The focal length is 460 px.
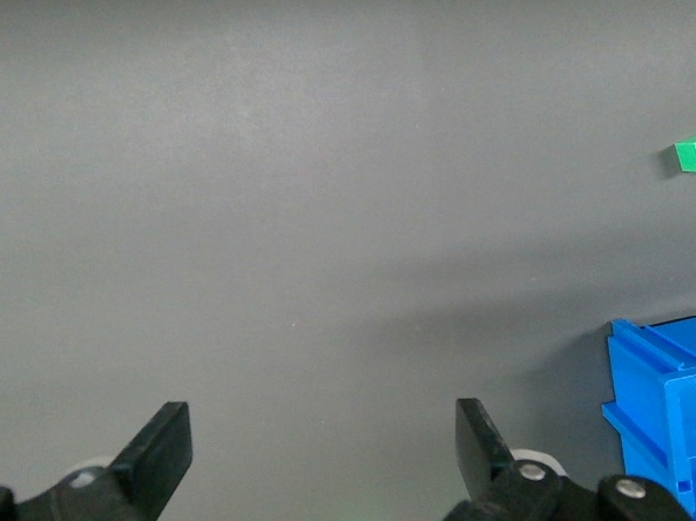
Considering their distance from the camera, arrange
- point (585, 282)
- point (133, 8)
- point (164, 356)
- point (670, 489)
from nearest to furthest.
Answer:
point (670, 489) < point (133, 8) < point (585, 282) < point (164, 356)

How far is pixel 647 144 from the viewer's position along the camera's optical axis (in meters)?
0.527

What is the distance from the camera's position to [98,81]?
1.746 feet

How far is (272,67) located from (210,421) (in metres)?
0.467

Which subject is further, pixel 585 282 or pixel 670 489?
pixel 585 282

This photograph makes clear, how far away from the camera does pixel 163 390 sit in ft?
2.022

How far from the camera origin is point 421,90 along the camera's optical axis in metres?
0.524

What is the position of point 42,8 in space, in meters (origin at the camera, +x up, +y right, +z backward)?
(0.286, -0.347, -0.517)

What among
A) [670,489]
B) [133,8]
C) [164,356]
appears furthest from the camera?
[164,356]

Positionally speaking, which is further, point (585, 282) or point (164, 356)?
point (164, 356)

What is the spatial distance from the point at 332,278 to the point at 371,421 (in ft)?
0.677

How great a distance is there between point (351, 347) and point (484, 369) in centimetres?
17.6

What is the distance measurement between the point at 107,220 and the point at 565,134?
56.5 centimetres

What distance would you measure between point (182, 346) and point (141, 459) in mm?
515

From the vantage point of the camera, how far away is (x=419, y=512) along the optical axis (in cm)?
64.6

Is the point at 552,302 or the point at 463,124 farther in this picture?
the point at 552,302

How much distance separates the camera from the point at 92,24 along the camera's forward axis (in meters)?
0.518

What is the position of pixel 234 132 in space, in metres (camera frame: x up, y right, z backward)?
(0.153, -0.135, -0.541)

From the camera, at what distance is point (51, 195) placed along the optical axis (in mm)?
563

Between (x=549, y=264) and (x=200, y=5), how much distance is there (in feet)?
1.685

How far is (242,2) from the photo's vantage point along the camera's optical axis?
508 mm

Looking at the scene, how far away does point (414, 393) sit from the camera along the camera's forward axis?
0.605 m

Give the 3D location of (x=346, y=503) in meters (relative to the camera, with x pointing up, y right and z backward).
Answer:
(-0.347, -0.001, -0.646)
